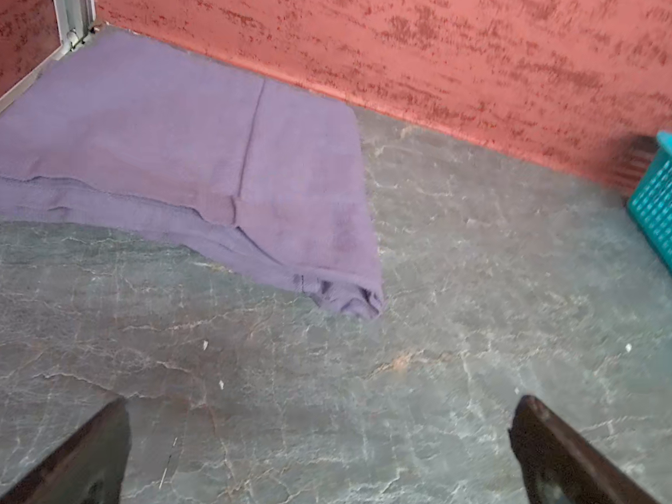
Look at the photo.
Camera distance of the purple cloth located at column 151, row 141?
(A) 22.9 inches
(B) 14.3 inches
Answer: B
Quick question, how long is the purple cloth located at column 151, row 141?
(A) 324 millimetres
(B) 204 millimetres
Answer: A
